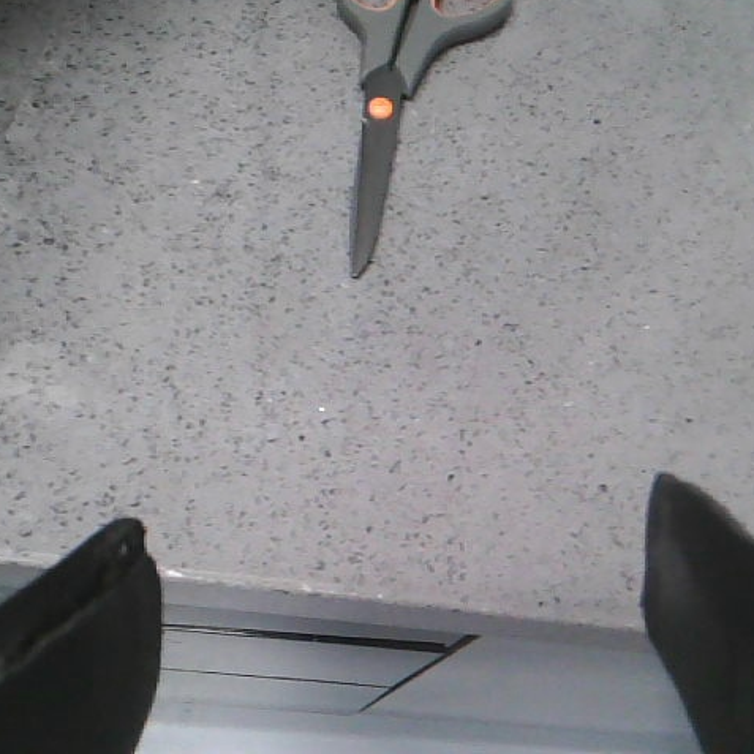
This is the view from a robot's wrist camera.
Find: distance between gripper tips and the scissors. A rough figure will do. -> From the end effector fingertips to the scissors it is 0.29 m.
